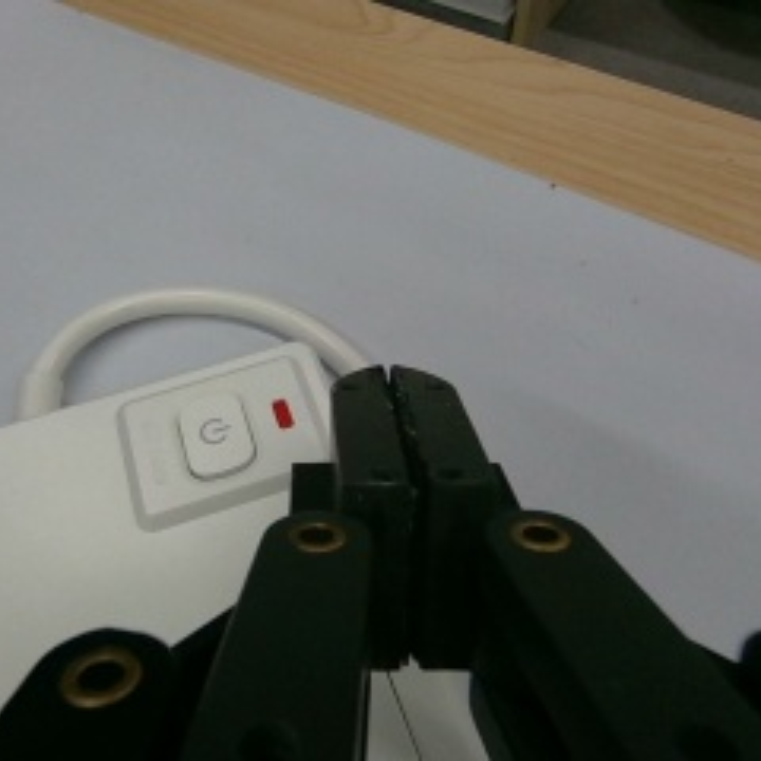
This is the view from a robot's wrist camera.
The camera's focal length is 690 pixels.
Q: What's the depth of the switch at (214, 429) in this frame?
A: approx. 133 mm
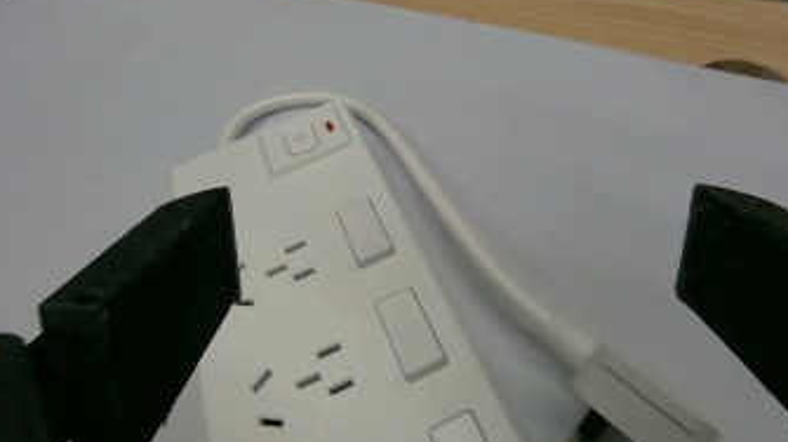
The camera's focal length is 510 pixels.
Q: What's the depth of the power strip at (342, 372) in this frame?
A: approx. 160 mm
